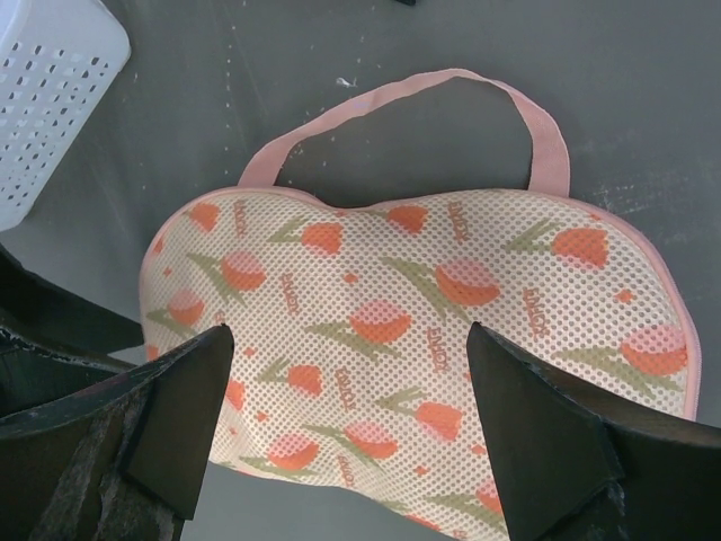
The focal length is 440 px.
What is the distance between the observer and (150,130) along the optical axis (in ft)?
1.032

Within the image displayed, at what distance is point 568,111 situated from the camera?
0.229m

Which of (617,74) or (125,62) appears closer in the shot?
(617,74)

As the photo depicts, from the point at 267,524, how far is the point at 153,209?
245 millimetres

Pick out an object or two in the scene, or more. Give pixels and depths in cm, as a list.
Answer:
- fabric (347, 334): 22.6 cm
- white holed basket (46, 102): 27.7 cm

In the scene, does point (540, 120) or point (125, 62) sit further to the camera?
point (125, 62)

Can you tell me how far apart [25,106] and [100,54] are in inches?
2.23

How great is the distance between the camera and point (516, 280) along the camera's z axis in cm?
19.8

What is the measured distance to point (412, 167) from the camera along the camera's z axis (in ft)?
0.845

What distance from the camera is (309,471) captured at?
0.825 ft

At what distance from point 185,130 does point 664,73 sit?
0.285 metres

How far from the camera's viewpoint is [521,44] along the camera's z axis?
0.232 meters

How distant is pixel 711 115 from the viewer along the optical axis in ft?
0.687

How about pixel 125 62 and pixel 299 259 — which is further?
pixel 125 62

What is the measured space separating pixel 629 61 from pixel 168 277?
0.273 meters

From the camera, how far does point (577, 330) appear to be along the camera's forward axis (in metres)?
0.189

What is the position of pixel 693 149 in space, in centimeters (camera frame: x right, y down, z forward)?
(16.3, -6.1, 21.3)

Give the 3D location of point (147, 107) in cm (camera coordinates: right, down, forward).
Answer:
(-15.3, -11.9, 31.3)
